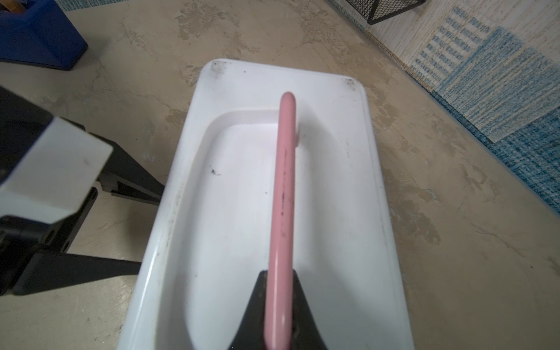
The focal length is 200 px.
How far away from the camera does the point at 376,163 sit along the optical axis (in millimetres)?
136

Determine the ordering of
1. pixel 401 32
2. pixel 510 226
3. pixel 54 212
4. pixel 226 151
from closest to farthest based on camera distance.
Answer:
pixel 54 212, pixel 226 151, pixel 510 226, pixel 401 32

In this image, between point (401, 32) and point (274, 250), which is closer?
point (274, 250)

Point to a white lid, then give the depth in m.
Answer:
(333, 181), 0.126 m

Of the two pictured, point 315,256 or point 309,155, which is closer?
point 315,256

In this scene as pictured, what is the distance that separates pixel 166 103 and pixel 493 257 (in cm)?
48.2

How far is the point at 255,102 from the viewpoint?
14.5 cm

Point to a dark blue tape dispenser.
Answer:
(33, 33)

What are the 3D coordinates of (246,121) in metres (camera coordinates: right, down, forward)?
(-0.022, -0.035, 0.147)

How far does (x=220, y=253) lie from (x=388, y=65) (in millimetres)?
443

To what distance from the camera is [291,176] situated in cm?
8.4

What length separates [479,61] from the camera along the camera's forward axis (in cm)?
31.7

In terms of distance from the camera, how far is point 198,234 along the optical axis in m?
0.114

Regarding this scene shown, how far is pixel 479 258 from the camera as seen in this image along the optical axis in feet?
0.795

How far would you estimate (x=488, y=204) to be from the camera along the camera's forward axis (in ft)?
0.905

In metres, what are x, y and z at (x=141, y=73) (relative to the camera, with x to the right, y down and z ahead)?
(-0.220, -0.151, 0.320)

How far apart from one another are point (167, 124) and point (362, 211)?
279 mm

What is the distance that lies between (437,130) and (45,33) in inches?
23.51

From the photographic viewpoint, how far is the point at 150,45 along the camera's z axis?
34.9 centimetres
